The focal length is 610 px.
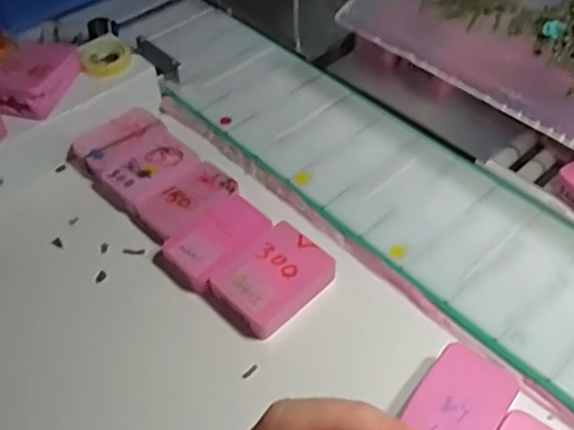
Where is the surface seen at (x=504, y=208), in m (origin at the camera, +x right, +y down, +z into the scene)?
(0.162, -0.005, 0.456)

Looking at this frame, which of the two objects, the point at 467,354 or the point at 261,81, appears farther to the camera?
the point at 261,81

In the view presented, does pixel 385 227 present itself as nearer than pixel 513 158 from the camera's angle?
Yes

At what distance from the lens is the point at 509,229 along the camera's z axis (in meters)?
0.441

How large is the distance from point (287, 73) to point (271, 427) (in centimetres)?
42.1

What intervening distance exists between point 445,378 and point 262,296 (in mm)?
124

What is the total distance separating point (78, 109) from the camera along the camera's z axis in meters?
0.488

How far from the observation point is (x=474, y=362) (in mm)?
361

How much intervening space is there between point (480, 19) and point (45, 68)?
1.094ft

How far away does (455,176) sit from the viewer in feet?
1.564

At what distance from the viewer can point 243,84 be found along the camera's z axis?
553mm

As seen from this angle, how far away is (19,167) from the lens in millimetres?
478

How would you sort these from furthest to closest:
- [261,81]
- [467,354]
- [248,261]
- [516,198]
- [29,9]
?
1. [29,9]
2. [261,81]
3. [516,198]
4. [248,261]
5. [467,354]

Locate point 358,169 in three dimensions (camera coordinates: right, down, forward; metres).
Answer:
(0.055, -0.035, 0.476)

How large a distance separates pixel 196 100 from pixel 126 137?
0.077 metres

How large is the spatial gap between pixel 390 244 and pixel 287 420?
263 millimetres

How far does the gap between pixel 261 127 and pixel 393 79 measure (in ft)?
0.447

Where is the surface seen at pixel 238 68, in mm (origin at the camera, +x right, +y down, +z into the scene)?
(-45, -136, 570)

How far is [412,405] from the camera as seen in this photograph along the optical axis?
339 millimetres

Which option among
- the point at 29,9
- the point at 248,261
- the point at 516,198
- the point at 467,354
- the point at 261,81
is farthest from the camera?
the point at 29,9

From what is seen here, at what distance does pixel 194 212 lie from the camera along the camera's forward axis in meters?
0.450

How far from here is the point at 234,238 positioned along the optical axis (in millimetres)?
425

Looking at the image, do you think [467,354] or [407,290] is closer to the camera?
[467,354]
